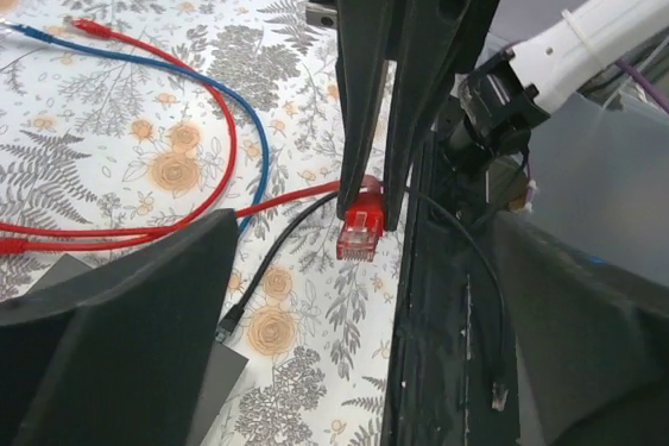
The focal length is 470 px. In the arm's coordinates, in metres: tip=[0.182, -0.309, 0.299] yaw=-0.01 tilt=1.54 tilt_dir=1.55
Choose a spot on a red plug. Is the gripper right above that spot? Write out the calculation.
Red plug: at (360, 234)
Spot straight below the gripper: (359, 227)
Error right in the picture ≈ 0.000 m
Error up in the picture ≈ -0.002 m
Picture right, in the arm's axes = (cos(yaw), sin(yaw)) = (cos(-0.01), sin(-0.01)) = (1.000, -0.010)
Picture up, in the arm's axes = (-sin(yaw), cos(yaw)) = (0.010, 1.000)
Move = error right × picture right + error up × picture up = 0.000 × (1.000, -0.010) + (-0.002) × (0.010, 1.000) = (0.000, -0.002) m
Goal = tip + move = (0.182, -0.309) + (0.000, -0.002) = (0.182, -0.311) m
Length of the move = √(0.000² + (-0.002)²) = 0.002 m
Lined up (within 0.02 m)? 0.002 < 0.02, so yes
